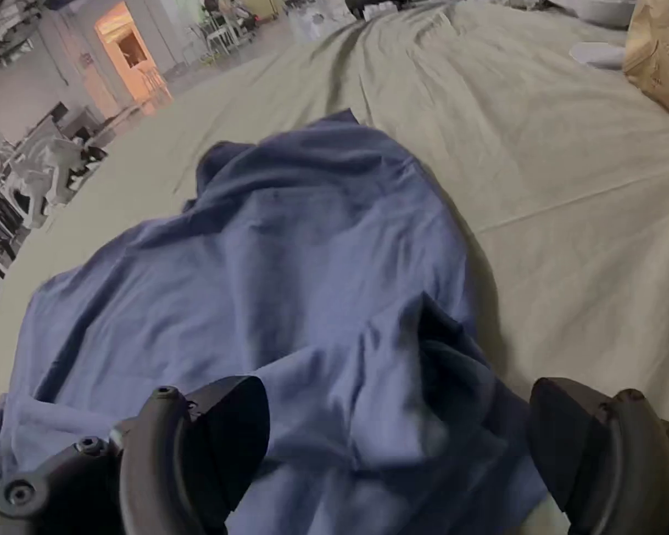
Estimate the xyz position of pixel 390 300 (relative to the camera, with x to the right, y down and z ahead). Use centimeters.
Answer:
(2.9, 1.7, 16.1)

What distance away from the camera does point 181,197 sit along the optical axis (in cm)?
33.8

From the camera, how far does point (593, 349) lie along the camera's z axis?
10.9cm

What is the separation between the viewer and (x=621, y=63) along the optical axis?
0.20 meters

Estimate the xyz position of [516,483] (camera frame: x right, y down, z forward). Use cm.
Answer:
(6.9, 9.2, 9.4)

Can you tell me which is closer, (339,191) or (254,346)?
(254,346)

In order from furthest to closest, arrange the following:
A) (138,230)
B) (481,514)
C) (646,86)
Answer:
1. (138,230)
2. (646,86)
3. (481,514)

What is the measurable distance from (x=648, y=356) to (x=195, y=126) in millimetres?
642

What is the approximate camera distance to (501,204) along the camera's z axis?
17.5cm

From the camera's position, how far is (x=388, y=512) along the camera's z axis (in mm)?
102

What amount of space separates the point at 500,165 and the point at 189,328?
25.3 cm

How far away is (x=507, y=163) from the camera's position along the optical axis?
192 mm

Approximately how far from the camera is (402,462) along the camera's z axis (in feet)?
0.34

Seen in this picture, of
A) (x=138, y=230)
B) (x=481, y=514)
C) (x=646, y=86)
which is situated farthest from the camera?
(x=138, y=230)

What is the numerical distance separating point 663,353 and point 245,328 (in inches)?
9.14

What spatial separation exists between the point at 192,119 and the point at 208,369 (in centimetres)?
53.9

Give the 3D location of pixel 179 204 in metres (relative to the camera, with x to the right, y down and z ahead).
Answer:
(-0.180, -0.068, 0.330)

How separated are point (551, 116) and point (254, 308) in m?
0.28

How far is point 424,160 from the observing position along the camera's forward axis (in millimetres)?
224

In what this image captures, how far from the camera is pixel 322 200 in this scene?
225 millimetres

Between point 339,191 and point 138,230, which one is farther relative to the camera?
point 138,230

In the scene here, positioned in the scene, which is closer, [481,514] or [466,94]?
[481,514]

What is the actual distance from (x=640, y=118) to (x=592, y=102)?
5.1 centimetres
